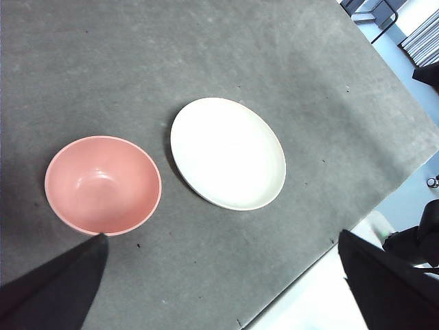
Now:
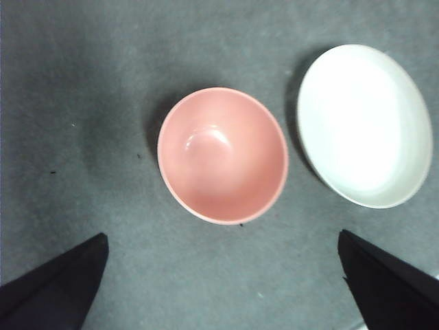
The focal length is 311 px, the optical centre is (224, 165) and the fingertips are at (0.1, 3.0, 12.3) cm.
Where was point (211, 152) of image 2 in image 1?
[99, 189]
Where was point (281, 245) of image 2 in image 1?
[178, 256]
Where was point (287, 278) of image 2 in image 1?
[187, 283]
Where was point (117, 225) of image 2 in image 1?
[20, 264]
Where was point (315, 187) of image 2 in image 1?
[200, 205]
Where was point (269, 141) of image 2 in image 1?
[146, 173]
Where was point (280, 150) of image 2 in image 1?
[156, 176]
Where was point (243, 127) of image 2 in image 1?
[124, 165]
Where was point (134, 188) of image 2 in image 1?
[34, 231]
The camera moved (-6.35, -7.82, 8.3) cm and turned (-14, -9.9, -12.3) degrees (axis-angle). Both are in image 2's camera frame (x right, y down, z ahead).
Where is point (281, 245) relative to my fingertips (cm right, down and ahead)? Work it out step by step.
In image 1: (178, 256)
Lens distortion: small
With the camera's turn undone = (178, 256) rotated by (14, 9.9, 12.3) degrees = (223, 172)
Parallax in y = 172 − 245 = -73 px
Pixels from centre = 172 − 165 = 7 px
Depth = (focal length × move down − pixels from centre × move ahead) / parallax = (311 × (-7.82) − 7 × 8.3) / (-73) = (-2432.02 − 58.1) / (-73) = -2490.12 / (-73) = 34.1 cm
Right of the camera = (x − centre x) × depth / focal length = (281 − 224) × 34.1 / 311 = 6.2 cm
Down from the camera = (y − centre y) × depth / focal length = (245 − 165) × 34.1 / 311 = 8.8 cm
Offset = (right, down, depth) − fingertips = (6.2, 8.8, 34.1) − (0.1, 3.0, 12.3) = (6.1, 5.8, 21.8) cm
Is that point where the fingertips would close? no
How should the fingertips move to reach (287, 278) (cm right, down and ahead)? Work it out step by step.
In image 1: (187, 283)
Lens distortion: small
With the camera's turn undone = (187, 283) rotated by (14, 9.9, 12.3) degrees = (227, 197)
Parallax in y = 197 − 278 = -81 px
Pixels from centre = 197 − 165 = 32 px
Depth = (focal length × move down − pixels from centre × move ahead) / parallax = (311 × (-7.82) − 32 × 8.3) / (-81) = (-2432.02 − 265.6) / (-81) = -2697.62 / (-81) = 33.3 cm
Right of the camera = (x − centre x) × depth / focal length = (287 − 224) × 33.3 / 311 = 6.7 cm
Down from the camera = (y − centre y) × depth / focal length = (278 − 165) × 33.3 / 311 = 12.1 cm
Offset = (right, down, depth) − fingertips = (6.7, 12.1, 33.3) − (0.1, 3.0, 12.3) = (6.6, 9.1, 21.0) cm
Is that point where the fingertips would close? no
